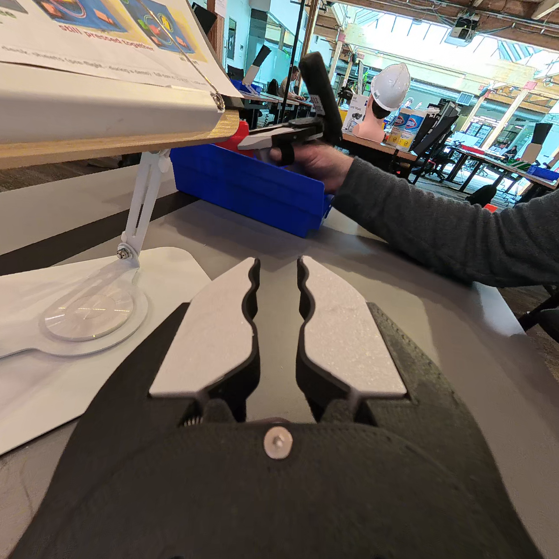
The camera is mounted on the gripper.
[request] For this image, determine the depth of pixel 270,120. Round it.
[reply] 482 centimetres.
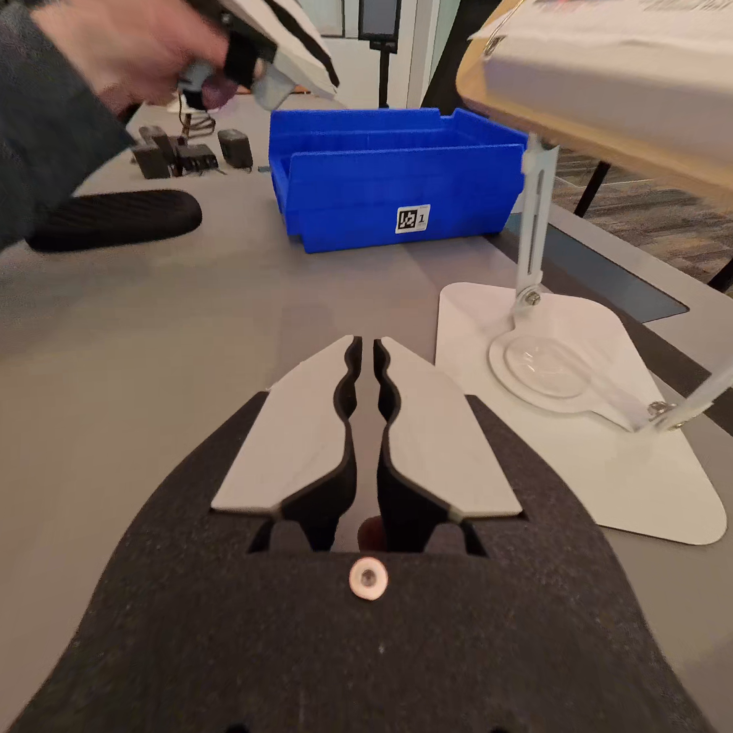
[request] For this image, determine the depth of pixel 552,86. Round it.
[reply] 14 centimetres.
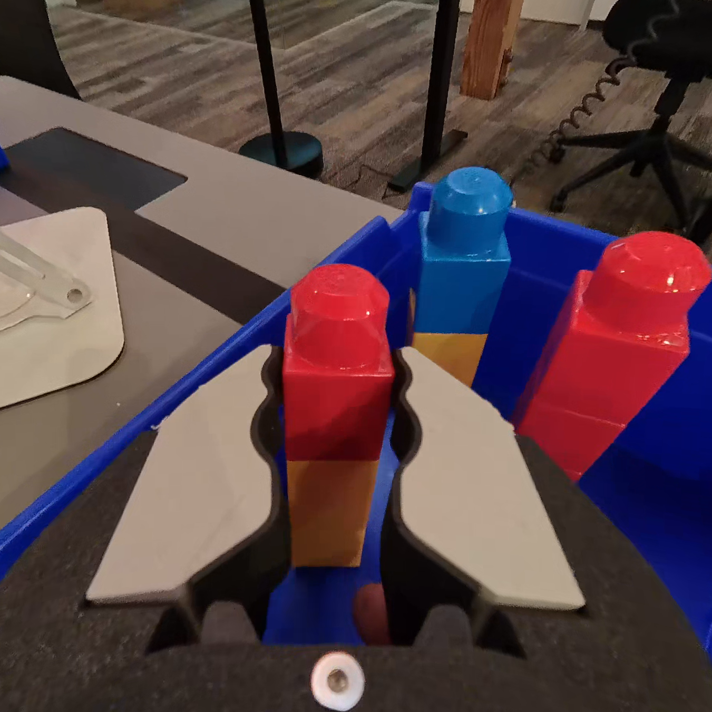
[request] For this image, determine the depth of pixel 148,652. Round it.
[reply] 5 centimetres.
